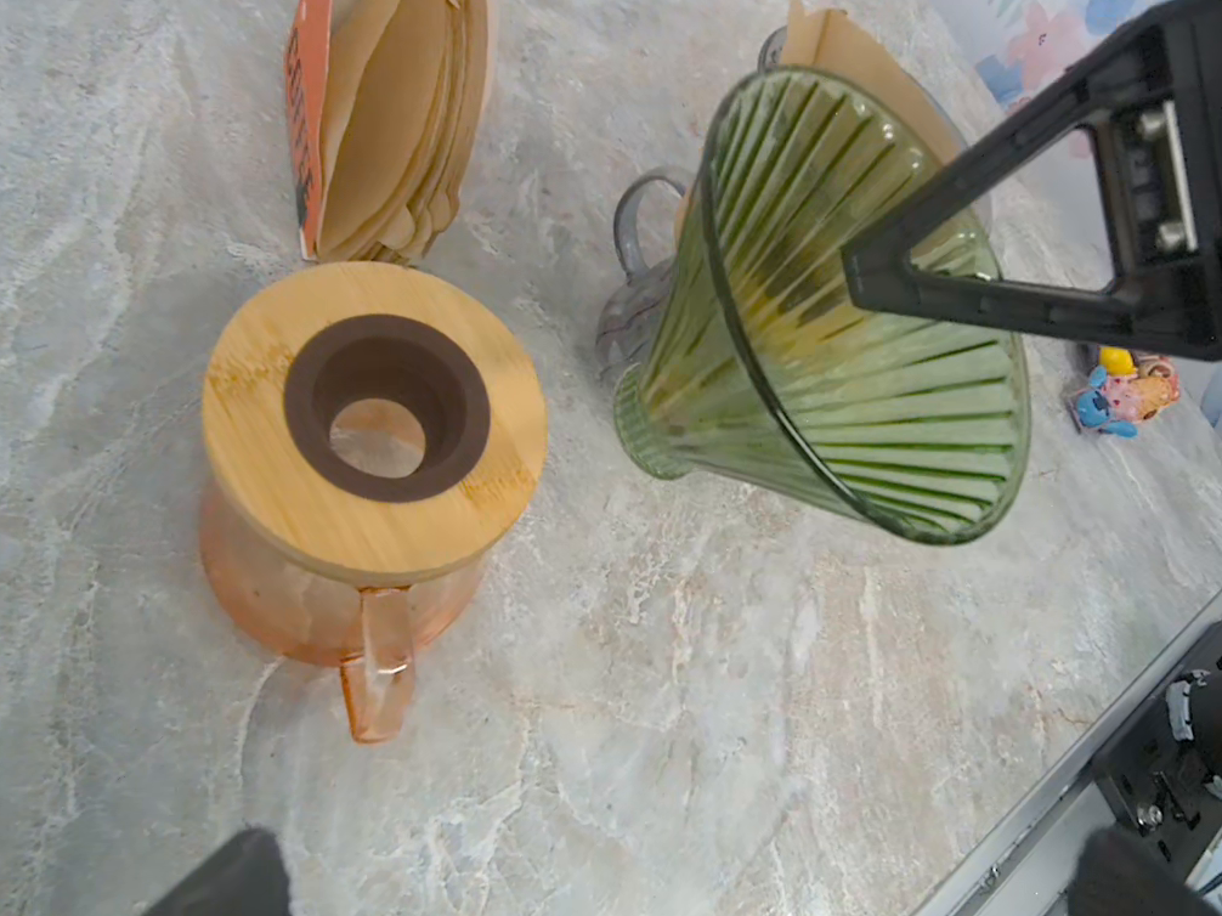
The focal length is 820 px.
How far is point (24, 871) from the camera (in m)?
0.242
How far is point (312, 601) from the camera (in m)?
0.260
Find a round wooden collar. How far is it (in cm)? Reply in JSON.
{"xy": [363, 331], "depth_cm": 25.6}
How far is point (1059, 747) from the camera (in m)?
0.455
